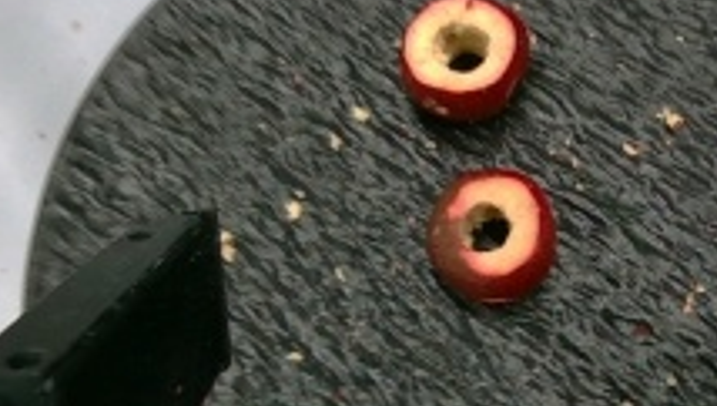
1. What's the depth to point [701, 75]?
166 millimetres
2. What's the depth to point [691, 323]?
152 millimetres
3. What's the depth to point [169, 21]?
195 millimetres
